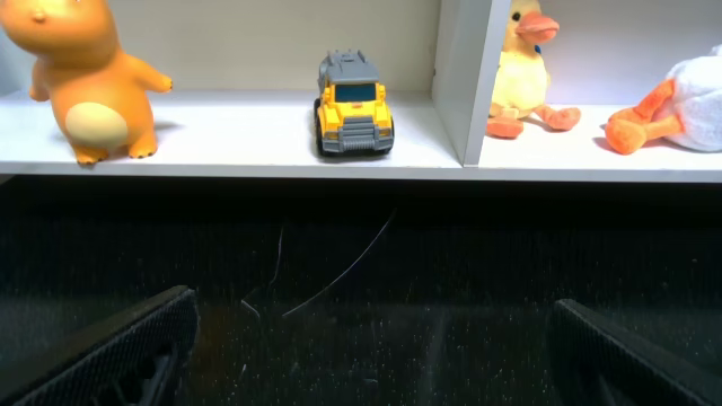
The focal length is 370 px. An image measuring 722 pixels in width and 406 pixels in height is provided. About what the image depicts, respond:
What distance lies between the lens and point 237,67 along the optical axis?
44.6cm

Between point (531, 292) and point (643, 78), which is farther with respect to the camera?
point (643, 78)

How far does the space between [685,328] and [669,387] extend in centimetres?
29.1

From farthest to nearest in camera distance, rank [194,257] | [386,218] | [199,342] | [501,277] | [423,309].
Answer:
[386,218] > [194,257] > [501,277] > [423,309] > [199,342]

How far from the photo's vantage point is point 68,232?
14.67 inches

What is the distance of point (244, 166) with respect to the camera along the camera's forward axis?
29.7 cm

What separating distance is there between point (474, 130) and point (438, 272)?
12.6 centimetres

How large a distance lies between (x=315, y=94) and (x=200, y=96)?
140 mm

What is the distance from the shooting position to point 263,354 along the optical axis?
10.05 inches

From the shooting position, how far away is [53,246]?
35.5cm

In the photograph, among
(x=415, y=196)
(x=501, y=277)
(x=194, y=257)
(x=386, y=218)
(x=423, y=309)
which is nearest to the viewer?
(x=423, y=309)

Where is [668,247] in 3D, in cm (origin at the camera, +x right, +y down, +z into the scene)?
(30.1, 4.2, 34.6)

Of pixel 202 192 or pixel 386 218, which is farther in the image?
pixel 202 192

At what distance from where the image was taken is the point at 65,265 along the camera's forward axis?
0.33 metres

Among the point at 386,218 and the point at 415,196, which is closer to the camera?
the point at 386,218

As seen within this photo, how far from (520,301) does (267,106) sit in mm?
321

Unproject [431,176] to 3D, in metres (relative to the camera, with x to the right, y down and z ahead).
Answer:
(0.064, -0.022, 0.301)

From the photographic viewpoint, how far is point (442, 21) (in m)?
0.38

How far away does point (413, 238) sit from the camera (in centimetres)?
36.2

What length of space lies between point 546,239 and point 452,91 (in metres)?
0.17

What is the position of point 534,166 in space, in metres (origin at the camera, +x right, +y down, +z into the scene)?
(0.147, -0.030, 0.296)

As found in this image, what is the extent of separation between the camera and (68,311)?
0.29 metres

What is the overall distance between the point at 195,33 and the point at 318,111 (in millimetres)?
238
